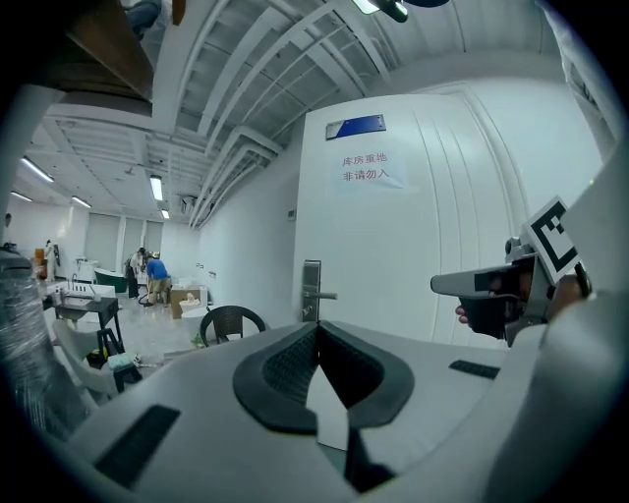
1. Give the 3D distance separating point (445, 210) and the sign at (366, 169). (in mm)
347 mm.
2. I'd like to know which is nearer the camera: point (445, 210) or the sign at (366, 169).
Point (445, 210).
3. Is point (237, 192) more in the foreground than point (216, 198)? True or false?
True.
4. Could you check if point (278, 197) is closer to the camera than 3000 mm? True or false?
True.
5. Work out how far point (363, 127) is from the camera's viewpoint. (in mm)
567 mm.
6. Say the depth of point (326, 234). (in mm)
598 mm.
